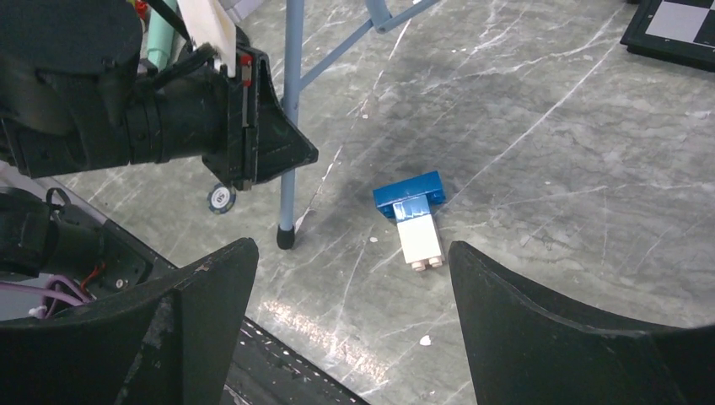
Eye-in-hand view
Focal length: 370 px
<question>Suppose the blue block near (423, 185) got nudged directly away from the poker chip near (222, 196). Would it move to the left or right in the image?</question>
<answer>Right.</answer>
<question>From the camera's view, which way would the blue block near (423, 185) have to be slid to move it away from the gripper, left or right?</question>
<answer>Right.</answer>
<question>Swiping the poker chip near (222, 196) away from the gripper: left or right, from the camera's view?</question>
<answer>Left.</answer>
